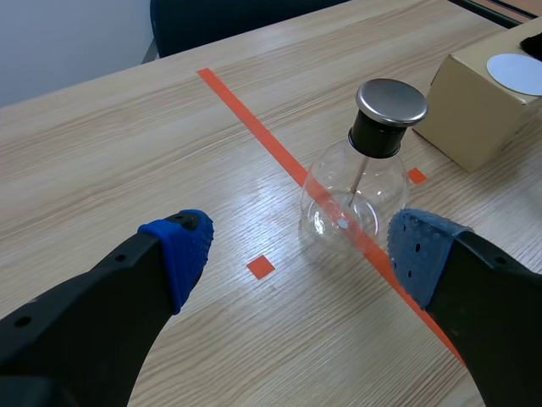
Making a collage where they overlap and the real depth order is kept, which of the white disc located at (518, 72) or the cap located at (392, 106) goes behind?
the white disc
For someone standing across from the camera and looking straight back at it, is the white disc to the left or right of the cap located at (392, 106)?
left
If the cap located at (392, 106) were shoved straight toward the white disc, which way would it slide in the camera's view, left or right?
right
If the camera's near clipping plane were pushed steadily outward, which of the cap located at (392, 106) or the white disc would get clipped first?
the cap
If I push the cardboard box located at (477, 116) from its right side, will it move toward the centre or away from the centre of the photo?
toward the centre
